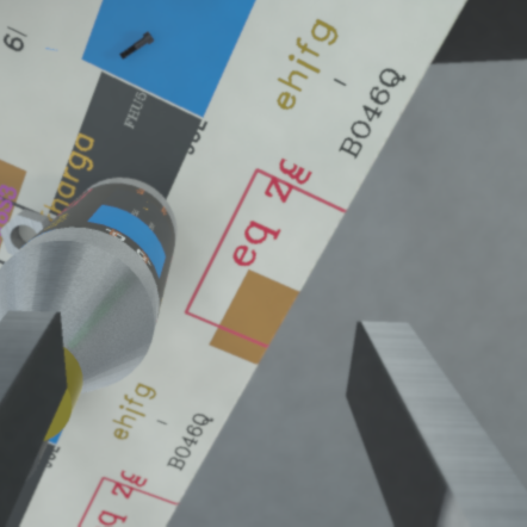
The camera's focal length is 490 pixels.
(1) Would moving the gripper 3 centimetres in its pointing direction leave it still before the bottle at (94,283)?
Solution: yes
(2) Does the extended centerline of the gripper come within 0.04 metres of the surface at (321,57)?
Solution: no
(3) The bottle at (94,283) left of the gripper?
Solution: yes
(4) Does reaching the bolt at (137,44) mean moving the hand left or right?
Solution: Compared with the jaws, the bolt at (137,44) is off to the left.
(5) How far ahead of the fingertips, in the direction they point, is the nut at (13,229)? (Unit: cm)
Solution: The forward offset of the nut at (13,229) from the gripper's fingertips along the gripper's pointing direction is 18.9 centimetres.
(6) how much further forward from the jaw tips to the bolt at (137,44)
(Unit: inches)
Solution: Moving straight along its axis, the tool tip reaches the level of the bolt at (137,44) after 7.8 inches.
